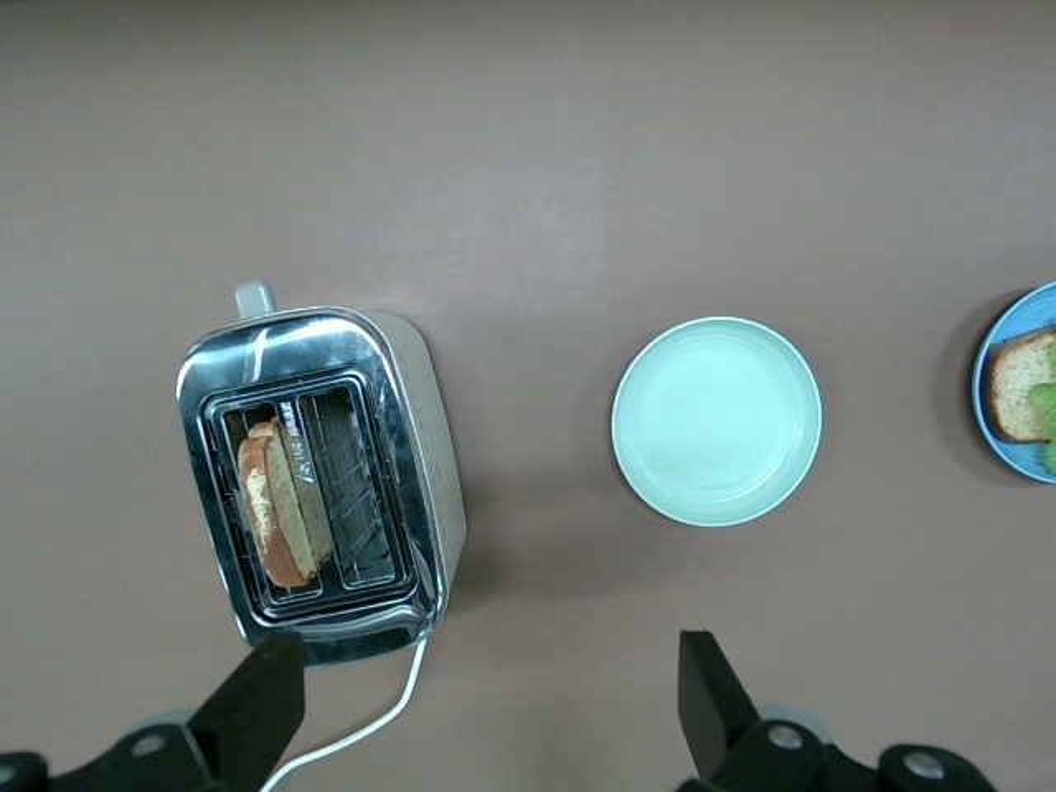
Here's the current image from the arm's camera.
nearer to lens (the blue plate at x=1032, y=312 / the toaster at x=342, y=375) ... The toaster.
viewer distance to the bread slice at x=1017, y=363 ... 593 mm.
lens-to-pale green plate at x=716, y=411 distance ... 611 mm.
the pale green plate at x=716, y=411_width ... 196 mm.
